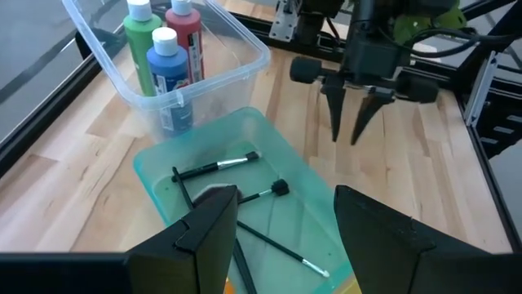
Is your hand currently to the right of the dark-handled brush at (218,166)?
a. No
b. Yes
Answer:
b.
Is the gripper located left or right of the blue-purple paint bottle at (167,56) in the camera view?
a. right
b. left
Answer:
a.
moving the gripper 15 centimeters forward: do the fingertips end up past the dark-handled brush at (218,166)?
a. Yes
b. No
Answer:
b.
